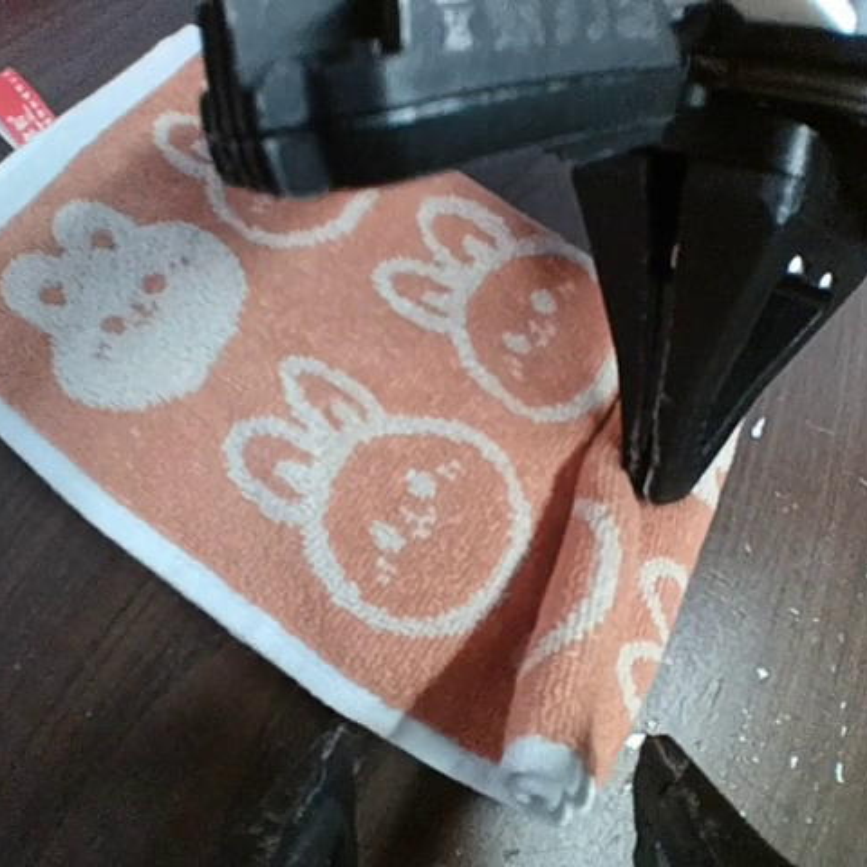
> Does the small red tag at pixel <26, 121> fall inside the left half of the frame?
Yes.
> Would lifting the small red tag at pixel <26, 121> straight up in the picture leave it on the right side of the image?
No.
